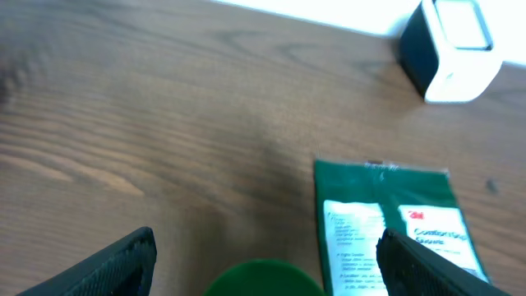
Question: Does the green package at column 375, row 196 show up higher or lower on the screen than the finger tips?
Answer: The green package at column 375, row 196 is higher in the picture.

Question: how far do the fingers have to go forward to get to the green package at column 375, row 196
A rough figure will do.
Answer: 0.13 m more.

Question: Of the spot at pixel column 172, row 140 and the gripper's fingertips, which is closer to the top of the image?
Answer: The spot at pixel column 172, row 140 is closer to the top edge than the gripper's fingertips.

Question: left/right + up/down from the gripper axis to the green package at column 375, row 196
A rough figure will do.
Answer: To center the green package at column 375, row 196 on the tool axis, the gripper moves 0.10 m right and 0.08 m down.

